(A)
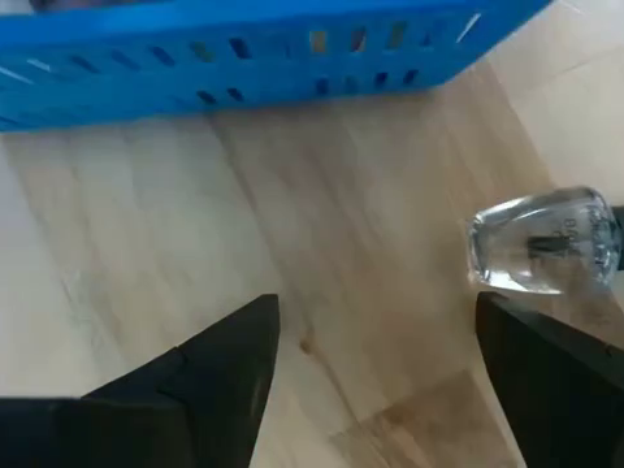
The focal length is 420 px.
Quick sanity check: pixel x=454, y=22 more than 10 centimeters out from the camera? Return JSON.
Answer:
{"estimate": false}
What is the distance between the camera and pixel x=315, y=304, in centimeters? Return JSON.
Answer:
{"estimate_cm": 10.9}
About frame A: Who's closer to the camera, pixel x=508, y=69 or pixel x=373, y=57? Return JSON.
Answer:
{"estimate": "pixel x=373, y=57"}
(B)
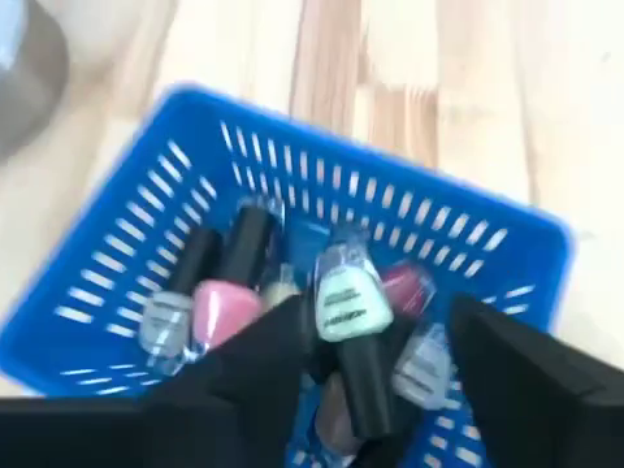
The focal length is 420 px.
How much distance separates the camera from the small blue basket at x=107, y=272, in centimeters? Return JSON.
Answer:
{"estimate_cm": 15.7}
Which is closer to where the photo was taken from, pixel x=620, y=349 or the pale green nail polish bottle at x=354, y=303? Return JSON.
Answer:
{"estimate": "pale green nail polish bottle at x=354, y=303"}
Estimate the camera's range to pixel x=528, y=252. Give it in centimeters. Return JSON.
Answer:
{"estimate_cm": 14.2}
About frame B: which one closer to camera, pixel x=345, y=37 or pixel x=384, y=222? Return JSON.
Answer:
{"estimate": "pixel x=384, y=222"}
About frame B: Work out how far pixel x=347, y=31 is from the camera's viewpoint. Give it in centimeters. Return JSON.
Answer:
{"estimate_cm": 24.5}
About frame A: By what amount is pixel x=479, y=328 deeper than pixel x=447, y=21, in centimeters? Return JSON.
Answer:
{"estimate_cm": 3.3}
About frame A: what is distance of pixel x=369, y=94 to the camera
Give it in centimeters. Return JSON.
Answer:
{"estimate_cm": 11.2}
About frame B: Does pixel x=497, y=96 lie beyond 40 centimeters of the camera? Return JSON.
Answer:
{"estimate": false}
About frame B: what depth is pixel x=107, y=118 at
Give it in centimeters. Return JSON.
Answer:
{"estimate_cm": 23.6}
